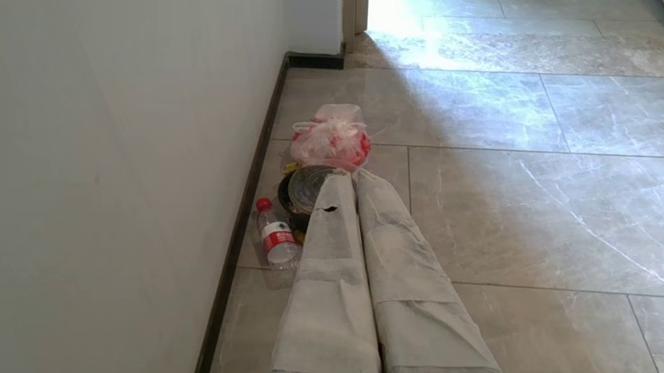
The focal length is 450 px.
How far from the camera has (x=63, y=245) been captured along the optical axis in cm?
38.1

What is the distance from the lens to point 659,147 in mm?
1166

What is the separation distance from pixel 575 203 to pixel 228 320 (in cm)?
78.9

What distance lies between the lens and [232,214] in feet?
3.005

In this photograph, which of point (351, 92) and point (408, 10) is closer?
point (351, 92)

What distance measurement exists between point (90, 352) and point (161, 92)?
0.312 meters

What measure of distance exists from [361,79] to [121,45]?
3.265 feet

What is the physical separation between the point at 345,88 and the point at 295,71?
185 mm

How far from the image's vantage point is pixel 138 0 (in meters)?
0.496

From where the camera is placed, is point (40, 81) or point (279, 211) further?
point (279, 211)

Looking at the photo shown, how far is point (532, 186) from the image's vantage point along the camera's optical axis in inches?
42.06

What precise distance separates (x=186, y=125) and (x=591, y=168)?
0.946m

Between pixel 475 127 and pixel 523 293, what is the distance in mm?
511

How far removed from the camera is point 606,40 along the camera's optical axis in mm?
1549

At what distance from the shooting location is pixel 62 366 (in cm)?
38.3

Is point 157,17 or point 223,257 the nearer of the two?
point 157,17

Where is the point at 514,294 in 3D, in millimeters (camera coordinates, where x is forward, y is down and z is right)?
(864, 206, 343)

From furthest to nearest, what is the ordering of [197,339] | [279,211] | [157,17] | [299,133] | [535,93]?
[535,93], [299,133], [279,211], [197,339], [157,17]

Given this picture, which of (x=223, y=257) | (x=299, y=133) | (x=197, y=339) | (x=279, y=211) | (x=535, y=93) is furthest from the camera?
(x=535, y=93)

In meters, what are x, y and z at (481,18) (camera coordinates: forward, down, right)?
(1.683, -0.600, 0.533)

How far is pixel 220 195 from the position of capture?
82.4 cm

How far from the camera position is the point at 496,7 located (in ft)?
5.727

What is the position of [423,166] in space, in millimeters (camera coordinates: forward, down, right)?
(1119, -46, 219)
